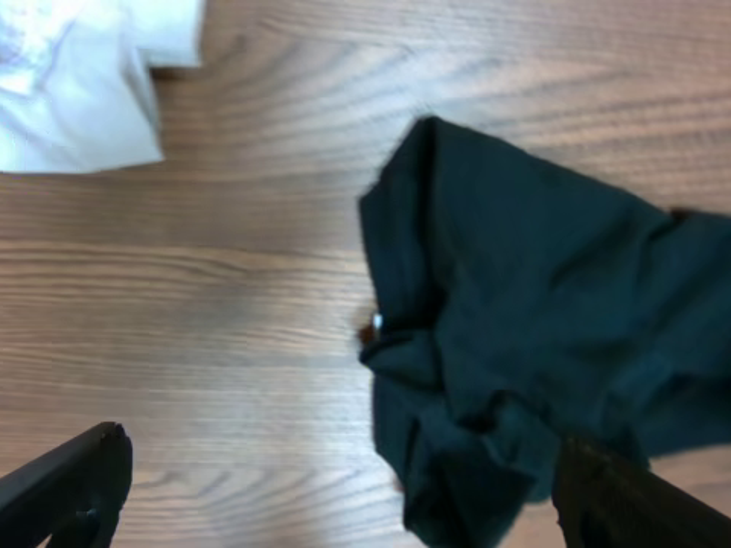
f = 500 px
Say whether the arm needs to shift left or right to align with the black fabric located at column 609, row 320. Tell me briefly. My answer: right.
Compute the depth of the black fabric located at column 609, row 320 in camera coordinates. A rough figure will do. Tell me briefly. I'd say 13 inches.
